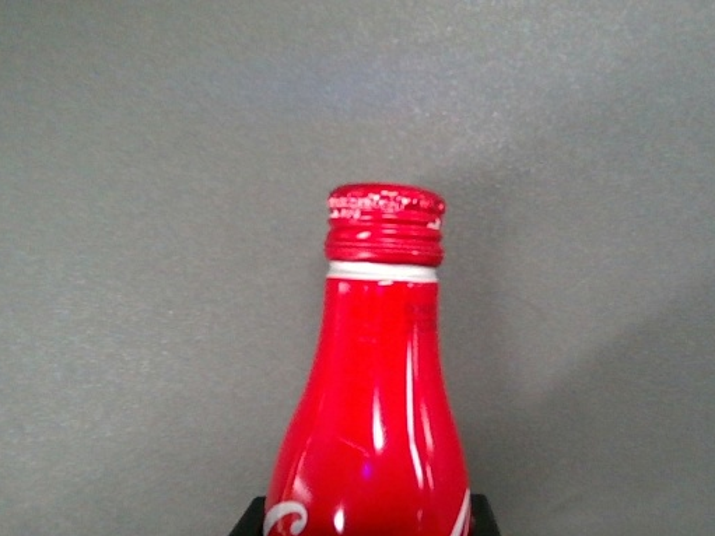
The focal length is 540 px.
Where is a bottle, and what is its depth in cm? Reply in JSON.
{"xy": [367, 521], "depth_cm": 10.5}
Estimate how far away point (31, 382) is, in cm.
16.0
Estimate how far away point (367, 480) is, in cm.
10.6
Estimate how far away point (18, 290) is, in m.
0.157
